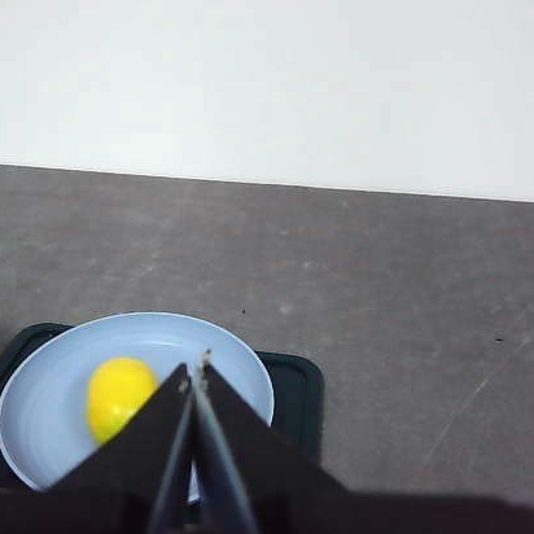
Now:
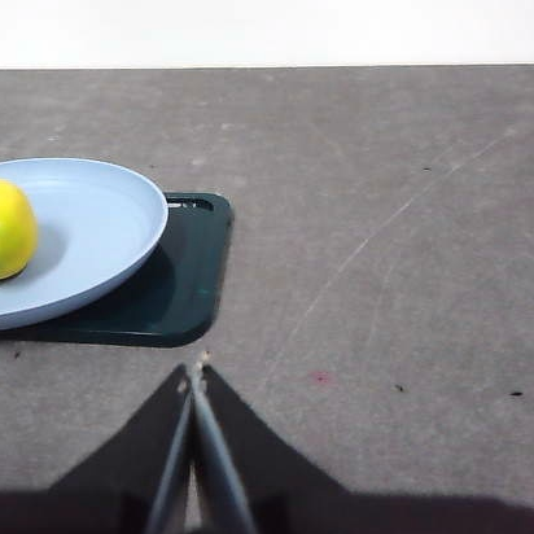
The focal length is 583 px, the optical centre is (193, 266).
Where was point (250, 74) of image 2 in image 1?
[326, 197]
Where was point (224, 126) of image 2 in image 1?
[307, 265]
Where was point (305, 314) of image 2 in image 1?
hidden
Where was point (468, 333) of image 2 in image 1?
out of view
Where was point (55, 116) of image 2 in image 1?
[150, 238]
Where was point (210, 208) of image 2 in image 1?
[303, 375]
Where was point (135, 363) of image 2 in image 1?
out of view
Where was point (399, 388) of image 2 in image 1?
out of view
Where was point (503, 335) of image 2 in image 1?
out of view
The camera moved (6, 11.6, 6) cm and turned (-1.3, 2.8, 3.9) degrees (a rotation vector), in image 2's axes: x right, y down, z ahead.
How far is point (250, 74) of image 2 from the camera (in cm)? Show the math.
In image 1: (326, 197)
Lens distortion: small
With the camera's turn undone = (326, 197) rotated by (1.3, -2.8, -3.9) degrees = (291, 176)
Parallax in y = 176 - 74 = 102 px
Pixels from centre = 176 - 266 = -90 px
Depth = (focal length * move down - pixels from centre * move ahead) / parallax = (583 * 11.6 - (-90) * 6) / 102 = (6762.8 - (-540)) / 102 = 7302.8 / 102 = 71.6 cm
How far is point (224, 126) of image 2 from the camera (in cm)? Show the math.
In image 1: (307, 265)
Lens distortion: small
With the camera's turn undone = (307, 265) rotated by (1.3, -2.8, -3.9) degrees = (277, 245)
Parallax in y = 245 - 126 = 119 px
Pixels from centre = 245 - 266 = -21 px
Depth = (focal length * move down - pixels from centre * move ahead) / parallax = (583 * 11.6 - (-21) * 6) / 119 = (6762.8 - (-126)) / 119 = 6888.8 / 119 = 57.9 cm
